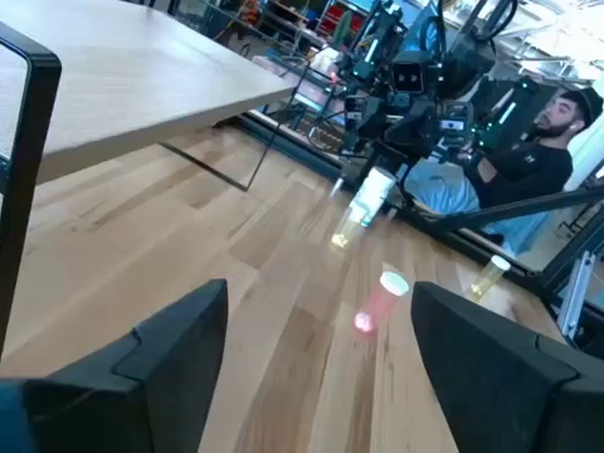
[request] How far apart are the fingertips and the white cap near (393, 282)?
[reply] Roughly 11.0 in.
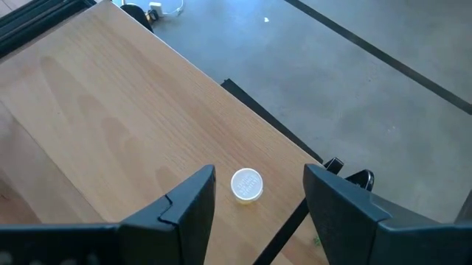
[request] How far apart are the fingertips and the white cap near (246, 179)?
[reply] Roughly 3.5 in.
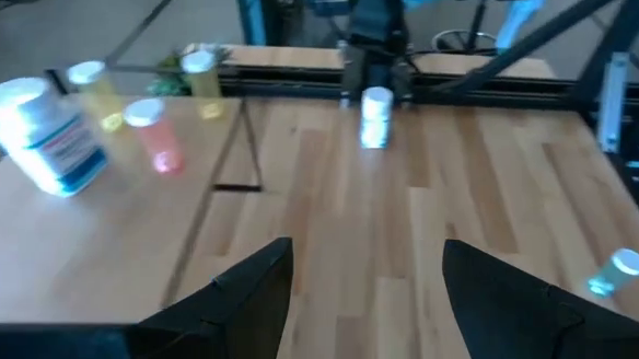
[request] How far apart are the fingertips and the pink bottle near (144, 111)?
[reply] Roughly 9.7 in.
